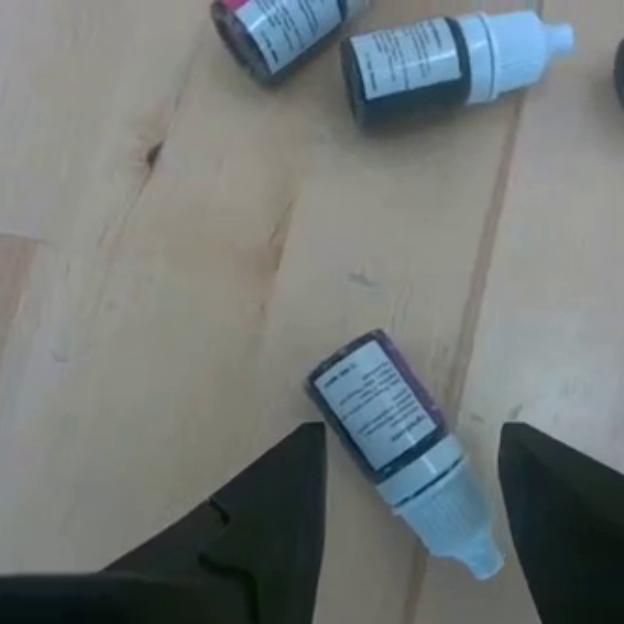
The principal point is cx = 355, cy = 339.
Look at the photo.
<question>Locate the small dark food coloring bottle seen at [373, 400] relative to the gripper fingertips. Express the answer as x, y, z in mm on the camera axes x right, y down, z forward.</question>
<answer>[-7, -8, 1]</answer>
